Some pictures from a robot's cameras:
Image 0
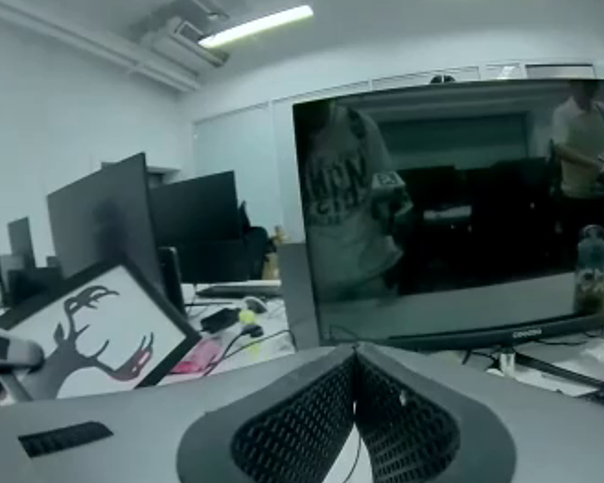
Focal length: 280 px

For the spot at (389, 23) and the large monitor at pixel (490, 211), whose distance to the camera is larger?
the spot at (389, 23)
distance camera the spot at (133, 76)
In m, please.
roughly 3.09 m
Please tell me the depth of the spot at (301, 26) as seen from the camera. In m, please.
roughly 2.90 m
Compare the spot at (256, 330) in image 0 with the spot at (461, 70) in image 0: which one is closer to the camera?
the spot at (256, 330) in image 0
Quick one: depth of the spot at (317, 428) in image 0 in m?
roughly 0.09 m
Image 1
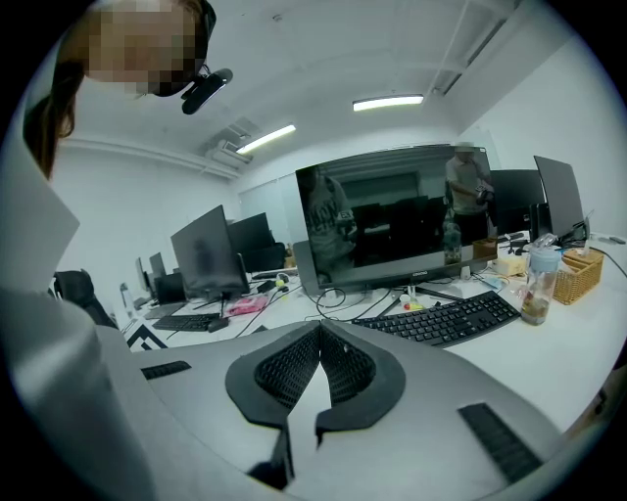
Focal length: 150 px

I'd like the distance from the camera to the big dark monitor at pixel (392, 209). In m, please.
roughly 0.36 m
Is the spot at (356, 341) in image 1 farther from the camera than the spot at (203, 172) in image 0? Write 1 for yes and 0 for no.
0
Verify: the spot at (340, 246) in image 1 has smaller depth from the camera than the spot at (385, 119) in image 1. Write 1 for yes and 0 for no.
1
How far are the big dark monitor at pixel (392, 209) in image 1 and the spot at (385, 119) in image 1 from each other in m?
roughly 3.52 m
